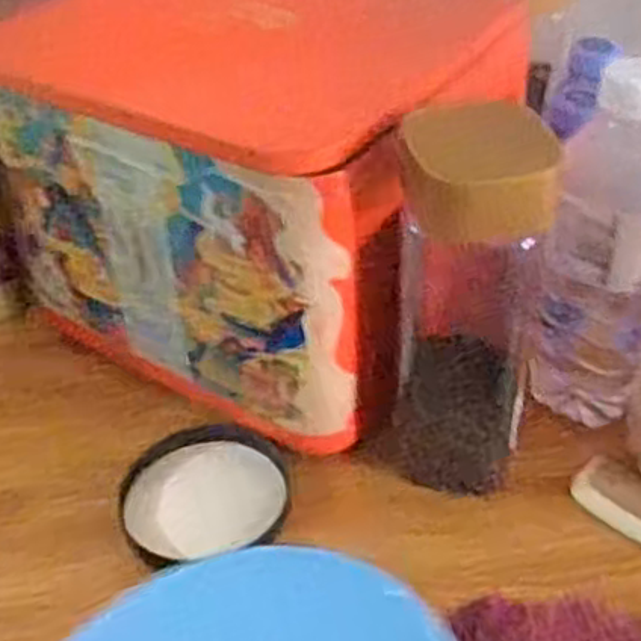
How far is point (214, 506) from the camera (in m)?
0.483
